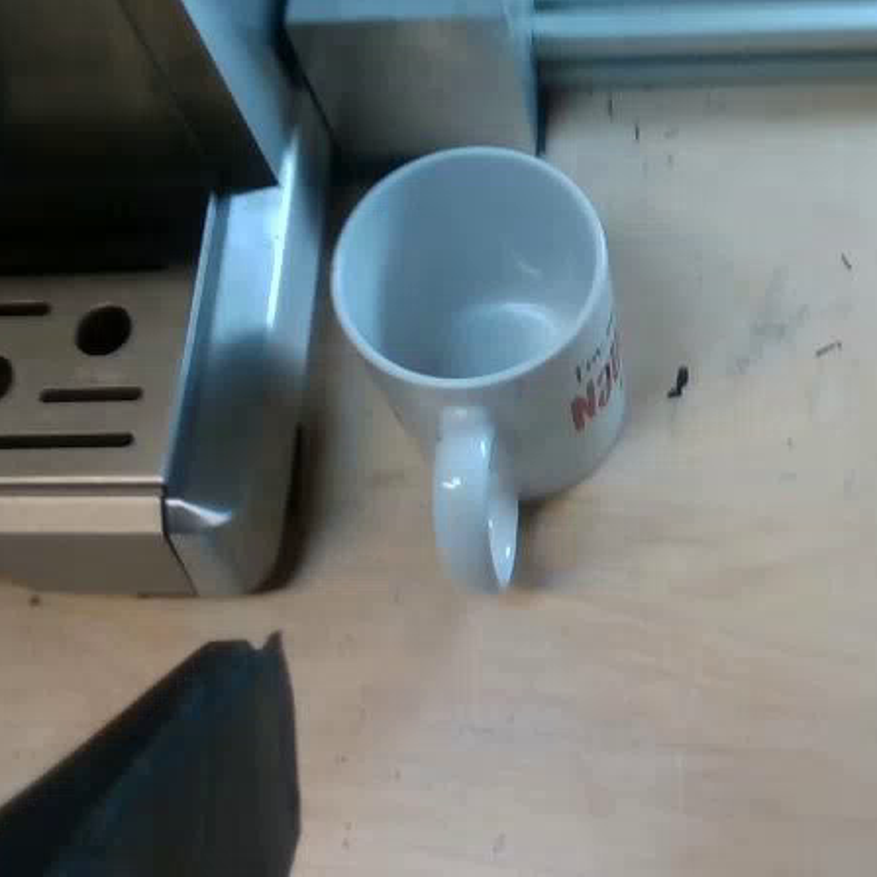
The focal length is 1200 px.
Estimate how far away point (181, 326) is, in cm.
39.2
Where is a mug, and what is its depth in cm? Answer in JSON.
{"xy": [479, 309], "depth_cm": 42.9}
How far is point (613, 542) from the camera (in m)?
0.41
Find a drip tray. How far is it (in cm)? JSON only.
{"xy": [234, 426], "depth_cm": 38.2}
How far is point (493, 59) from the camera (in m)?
0.42
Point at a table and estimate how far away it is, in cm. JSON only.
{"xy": [852, 524], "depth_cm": 40.8}
